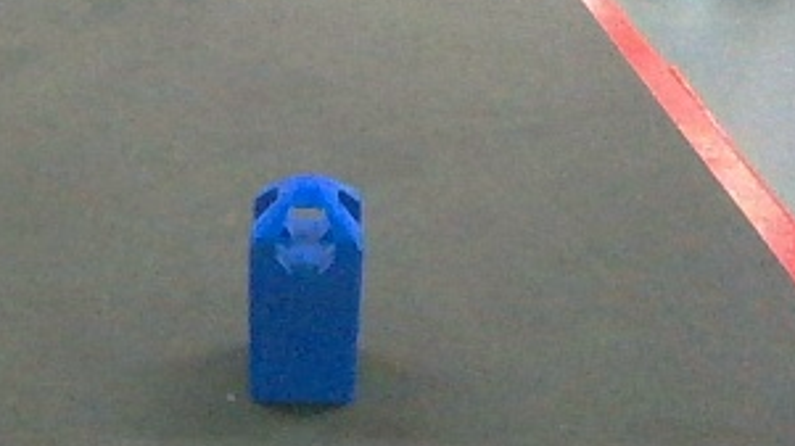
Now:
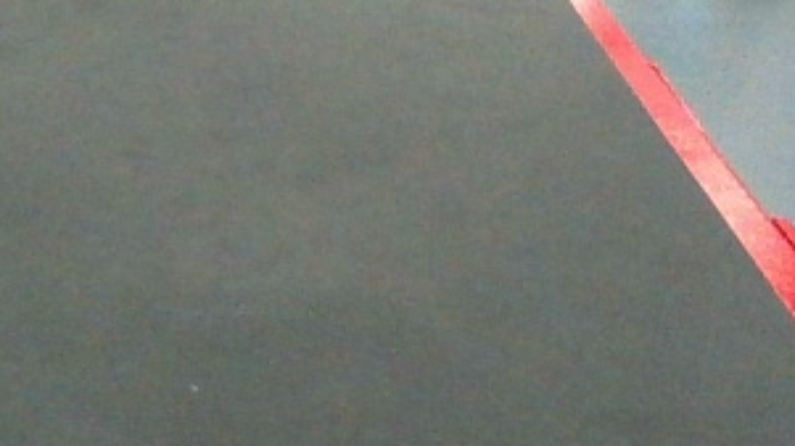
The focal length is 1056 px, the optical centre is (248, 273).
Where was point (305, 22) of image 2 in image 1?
[323, 27]
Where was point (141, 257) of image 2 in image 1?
[170, 263]
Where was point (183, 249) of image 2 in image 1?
[212, 255]
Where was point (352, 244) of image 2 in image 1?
[382, 250]
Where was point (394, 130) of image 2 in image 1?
[418, 136]
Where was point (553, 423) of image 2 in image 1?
[593, 432]
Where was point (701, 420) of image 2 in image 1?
[742, 430]
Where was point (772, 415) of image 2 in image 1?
out of view
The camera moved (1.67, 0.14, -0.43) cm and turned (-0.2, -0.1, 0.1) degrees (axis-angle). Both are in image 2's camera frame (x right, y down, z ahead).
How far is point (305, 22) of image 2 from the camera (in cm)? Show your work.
Same point in image 1: (323, 27)
Lens distortion: small
With the camera's turn undone = (323, 27) rotated by (0.2, 0.1, -0.1) degrees = (324, 23)
Disparity in x = 324 - 305 = 19 px
Pixels from centre = 324 - 248 = 76 px
Depth = (focal length · move right - pixels from centre · move ahead) / disparity = (1056 · 1.67 - 76 · (-0.43)) / 19 = (1763.52 - (-32.68)) / 19 = 1796.2 / 19 = 94.5 cm
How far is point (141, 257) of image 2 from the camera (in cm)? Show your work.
Same point in image 1: (170, 263)
Lens distortion: small
With the camera's turn undone = (170, 263) rotated by (0.2, 0.1, -0.1) degrees = (172, 259)
Disparity in x = 172 - 141 = 31 px
Pixels from centre = 172 - 248 = -76 px
Depth = (focal length · move right - pixels from centre · move ahead) / disparity = (1056 · 1.67 - (-76) · (-0.43)) / 31 = (1763.52 - 32.68) / 31 = 1730.84 / 31 = 55.8 cm
